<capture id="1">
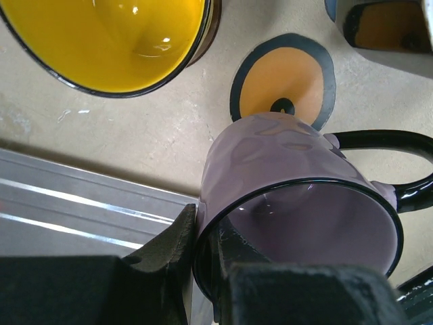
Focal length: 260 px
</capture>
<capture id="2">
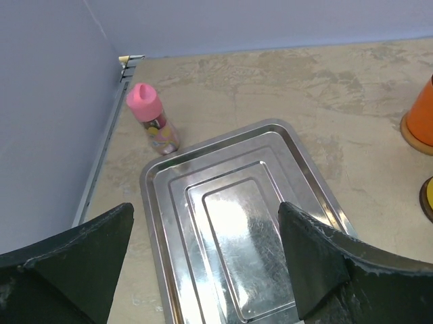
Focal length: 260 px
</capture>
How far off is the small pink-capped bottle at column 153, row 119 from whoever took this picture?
~36.7 cm.
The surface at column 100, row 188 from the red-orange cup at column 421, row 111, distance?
~49.6 cm.
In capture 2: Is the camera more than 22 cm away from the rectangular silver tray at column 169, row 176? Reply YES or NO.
YES.
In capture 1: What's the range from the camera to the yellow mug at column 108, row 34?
~17.8 cm.
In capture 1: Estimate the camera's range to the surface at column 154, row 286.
~4.5 cm.
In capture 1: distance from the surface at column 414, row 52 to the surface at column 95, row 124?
~22.0 cm.
